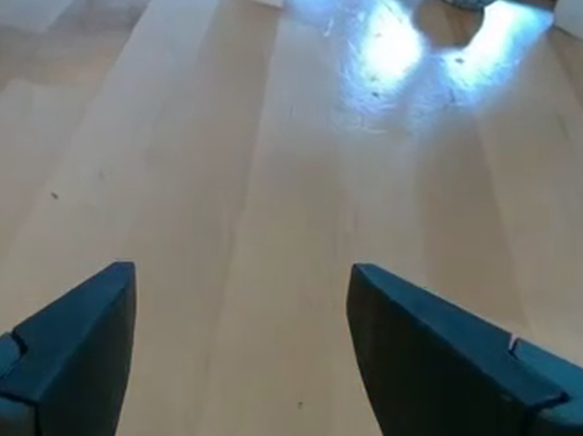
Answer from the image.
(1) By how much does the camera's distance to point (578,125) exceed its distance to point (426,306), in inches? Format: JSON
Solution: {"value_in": 14.3}
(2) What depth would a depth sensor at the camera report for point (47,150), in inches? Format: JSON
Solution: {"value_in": 10.7}
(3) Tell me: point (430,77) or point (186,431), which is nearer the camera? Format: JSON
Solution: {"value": "point (186,431)"}
